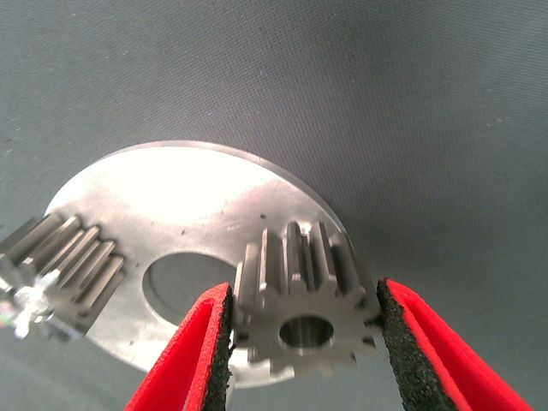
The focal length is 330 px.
Is the point at 521,356 farther from the camera than the point at 229,93? Write 1 for yes and 0 for no.
1

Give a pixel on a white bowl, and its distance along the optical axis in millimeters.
This photo doesn't show any white bowl.

